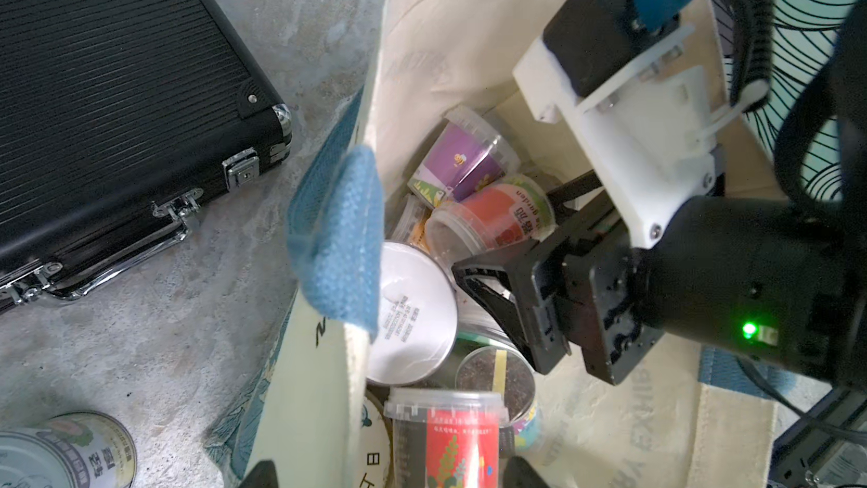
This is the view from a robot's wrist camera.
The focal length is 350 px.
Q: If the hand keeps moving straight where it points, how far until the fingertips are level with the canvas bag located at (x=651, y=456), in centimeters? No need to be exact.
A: 9 centimeters
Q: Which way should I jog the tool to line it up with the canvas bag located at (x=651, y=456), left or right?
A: Right
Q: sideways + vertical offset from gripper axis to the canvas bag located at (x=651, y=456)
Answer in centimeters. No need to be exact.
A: Right: 17 centimeters, down: 12 centimeters
